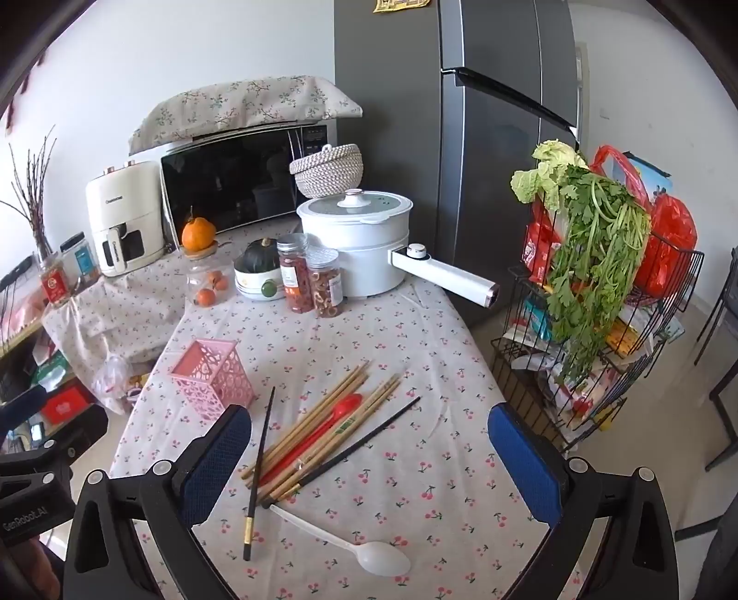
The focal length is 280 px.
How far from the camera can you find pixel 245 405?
0.364 metres

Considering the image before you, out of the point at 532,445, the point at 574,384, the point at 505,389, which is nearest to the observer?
the point at 532,445

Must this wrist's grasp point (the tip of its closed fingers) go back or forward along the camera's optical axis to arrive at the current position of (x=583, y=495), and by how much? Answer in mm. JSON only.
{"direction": "back", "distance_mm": 80}

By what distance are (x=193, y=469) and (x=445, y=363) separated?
1.342 feet

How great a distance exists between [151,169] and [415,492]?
91.4cm

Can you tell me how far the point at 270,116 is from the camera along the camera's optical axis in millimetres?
521

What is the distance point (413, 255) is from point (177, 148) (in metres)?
0.600

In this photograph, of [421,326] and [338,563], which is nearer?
[338,563]

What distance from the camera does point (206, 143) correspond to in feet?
1.595

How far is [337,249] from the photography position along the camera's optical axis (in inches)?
19.75

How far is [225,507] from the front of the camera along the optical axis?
248 millimetres

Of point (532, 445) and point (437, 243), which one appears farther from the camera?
point (437, 243)

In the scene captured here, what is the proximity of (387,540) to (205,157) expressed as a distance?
791 mm

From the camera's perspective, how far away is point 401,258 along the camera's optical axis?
19.95 inches

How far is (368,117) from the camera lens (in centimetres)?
72.8

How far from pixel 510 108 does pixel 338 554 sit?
97.3 centimetres

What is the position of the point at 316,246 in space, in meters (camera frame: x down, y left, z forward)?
(-0.146, 0.102, 0.510)

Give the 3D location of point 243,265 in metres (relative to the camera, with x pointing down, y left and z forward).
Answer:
(-0.130, 0.279, 0.566)

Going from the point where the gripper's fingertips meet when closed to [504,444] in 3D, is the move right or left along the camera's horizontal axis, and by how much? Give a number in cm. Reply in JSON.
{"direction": "right", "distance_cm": 4.8}

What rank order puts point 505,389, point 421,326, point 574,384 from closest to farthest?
point 574,384
point 421,326
point 505,389

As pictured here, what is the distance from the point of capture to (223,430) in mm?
85

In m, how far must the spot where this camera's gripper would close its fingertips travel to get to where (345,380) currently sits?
0.288

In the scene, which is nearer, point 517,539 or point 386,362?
point 517,539

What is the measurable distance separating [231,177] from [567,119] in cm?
121.4

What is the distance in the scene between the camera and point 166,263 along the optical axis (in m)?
0.615

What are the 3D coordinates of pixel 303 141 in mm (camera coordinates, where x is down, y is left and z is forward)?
(-480, 177, 615)

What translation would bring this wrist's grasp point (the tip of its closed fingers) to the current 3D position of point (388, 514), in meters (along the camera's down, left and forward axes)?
(0.163, -0.017, 0.123)
